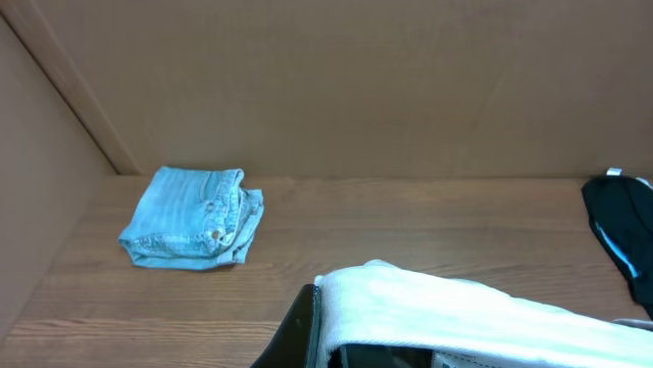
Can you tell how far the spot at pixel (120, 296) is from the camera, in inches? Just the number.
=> 25.3
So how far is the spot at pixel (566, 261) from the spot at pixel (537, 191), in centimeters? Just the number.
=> 20.1
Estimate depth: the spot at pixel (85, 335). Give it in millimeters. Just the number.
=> 593
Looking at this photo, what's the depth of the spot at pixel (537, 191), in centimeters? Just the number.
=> 84.5
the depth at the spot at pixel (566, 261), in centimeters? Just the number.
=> 70.9
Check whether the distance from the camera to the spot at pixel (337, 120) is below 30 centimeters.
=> nope
